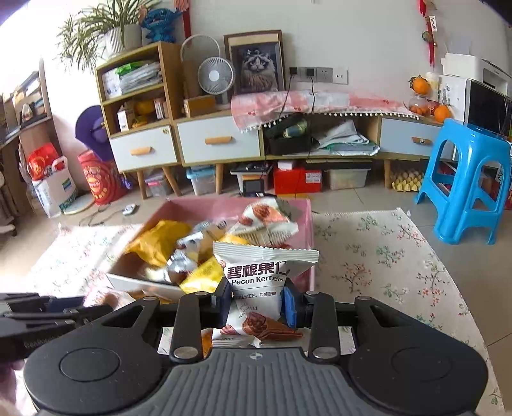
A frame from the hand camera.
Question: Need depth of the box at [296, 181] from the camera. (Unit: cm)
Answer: About 108.6 cm.

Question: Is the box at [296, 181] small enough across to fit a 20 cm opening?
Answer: yep

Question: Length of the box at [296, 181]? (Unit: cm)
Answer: My estimate is 22.6 cm.

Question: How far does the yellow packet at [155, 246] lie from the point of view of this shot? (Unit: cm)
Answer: It's 29.0 cm away.

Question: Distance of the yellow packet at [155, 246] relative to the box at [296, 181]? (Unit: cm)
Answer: About 88.7 cm apart.

